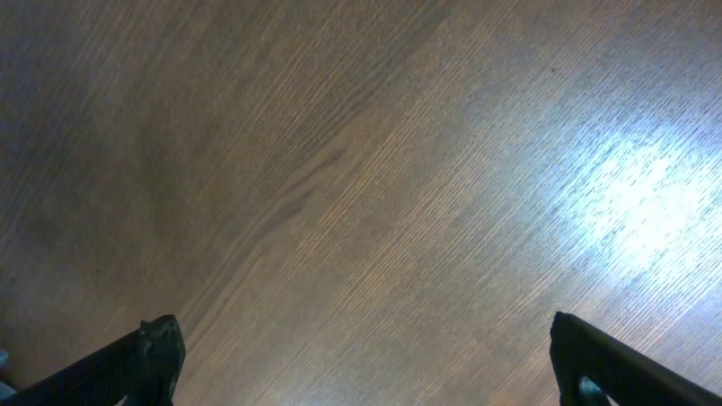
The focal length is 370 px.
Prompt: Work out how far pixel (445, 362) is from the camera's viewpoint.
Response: About 11.7 in from the camera.

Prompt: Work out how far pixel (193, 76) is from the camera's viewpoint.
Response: About 10.7 in from the camera.

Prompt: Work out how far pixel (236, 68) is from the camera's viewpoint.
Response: About 10.6 in from the camera.

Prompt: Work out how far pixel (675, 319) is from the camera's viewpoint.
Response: About 11.0 in from the camera.

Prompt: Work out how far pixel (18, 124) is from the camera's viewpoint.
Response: About 11.2 in from the camera.

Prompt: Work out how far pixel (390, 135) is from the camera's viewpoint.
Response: About 10.6 in from the camera.

